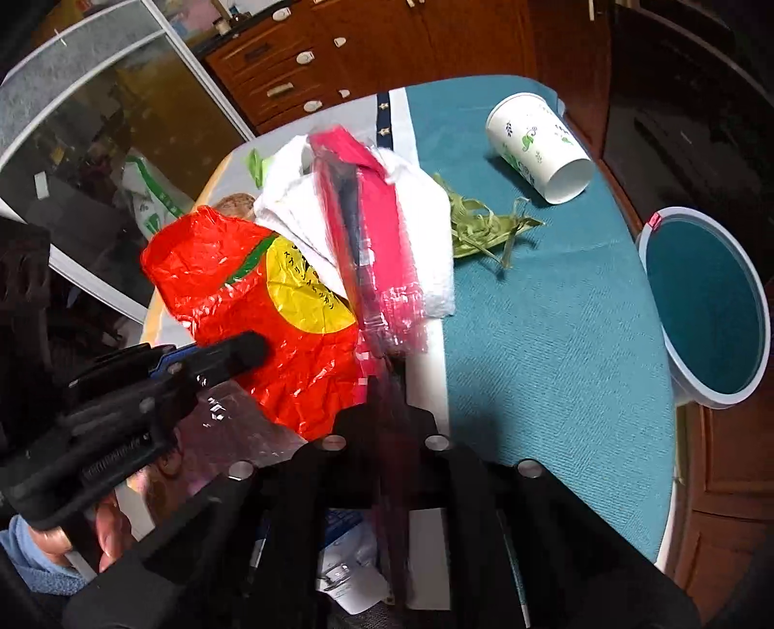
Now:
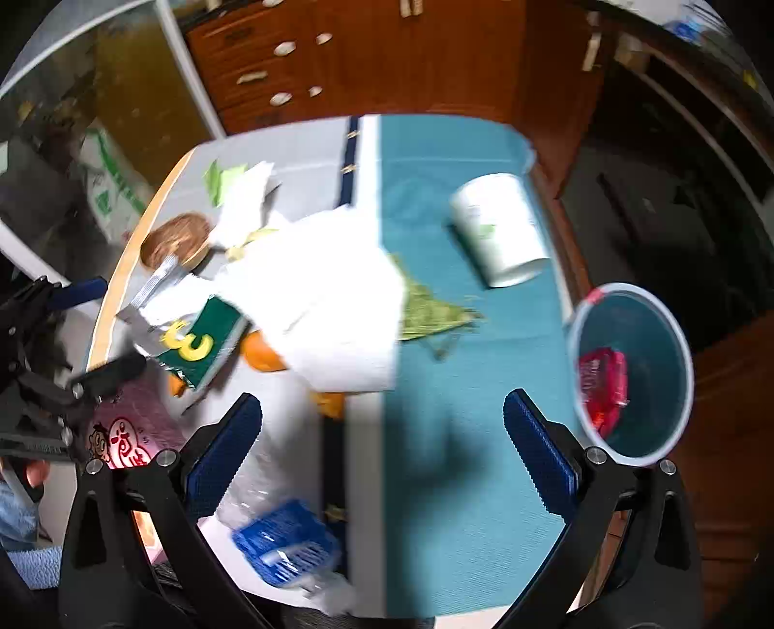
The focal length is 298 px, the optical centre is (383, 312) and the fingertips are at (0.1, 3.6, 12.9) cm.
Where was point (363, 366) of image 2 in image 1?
[420, 283]
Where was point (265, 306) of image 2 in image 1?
[312, 237]
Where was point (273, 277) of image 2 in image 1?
[315, 206]
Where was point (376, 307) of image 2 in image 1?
[423, 220]
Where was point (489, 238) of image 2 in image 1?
[530, 148]
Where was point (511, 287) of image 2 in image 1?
[567, 202]
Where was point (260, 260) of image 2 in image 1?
[303, 196]
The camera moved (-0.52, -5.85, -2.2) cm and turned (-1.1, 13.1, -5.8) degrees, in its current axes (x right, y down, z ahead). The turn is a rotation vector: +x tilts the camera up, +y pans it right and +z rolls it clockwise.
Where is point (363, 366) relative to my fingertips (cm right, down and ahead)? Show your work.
In image 1: (420, 283)
Lens distortion: small
With the camera's turn undone = (420, 283) rotated by (1.1, -13.1, 5.8) degrees = (355, 278)
Parallax in y = 278 − 366 = -88 px
Pixels from centre = 278 − 312 = -34 px
Depth = (focal length × move down − pixels from centre × move ahead) / parallax = (298 × (-5.85) − (-34) × (-2.2)) / (-88) = (-1743.3 − 74.8) / (-88) = -1818.1 / (-88) = 20.7 cm
Right of the camera = (x − centre x) × depth / focal length = (363 − 383) × 20.7 / 298 = -1.4 cm
Down from the camera = (y − centre y) × depth / focal length = (366 − 312) × 20.7 / 298 = 3.8 cm
From the fingertips = (right, down, depth) − fingertips = (-1.4, 3.8, 20.7) − (0.1, 3.6, 12.9) = (-1.5, 0.2, 7.8) cm
Between the fingers? no
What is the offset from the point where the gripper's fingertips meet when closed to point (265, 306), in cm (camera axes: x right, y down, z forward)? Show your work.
In image 1: (312, 237)
Lens distortion: small
With the camera's turn undone = (312, 237) rotated by (1.1, -13.1, 5.8) degrees = (243, 213)
Parallax in y = 213 − 306 = -93 px
Pixels from centre = 213 − 312 = -99 px
Depth = (focal length × move down − pixels from centre × move ahead) / parallax = (298 × (-5.85) − (-99) × (-2.2)) / (-93) = (-1743.3 − 217.8) / (-93) = -1961.1 / (-93) = 21.1 cm
Right of the camera ≈ -8.8 cm
Down from the camera ≈ -0.5 cm
From the fingertips = (right, down, depth) − fingertips = (-8.8, -0.5, 21.1) − (0.1, 3.6, 12.9) = (-8.9, -4.1, 8.2) cm
Between the fingers? no
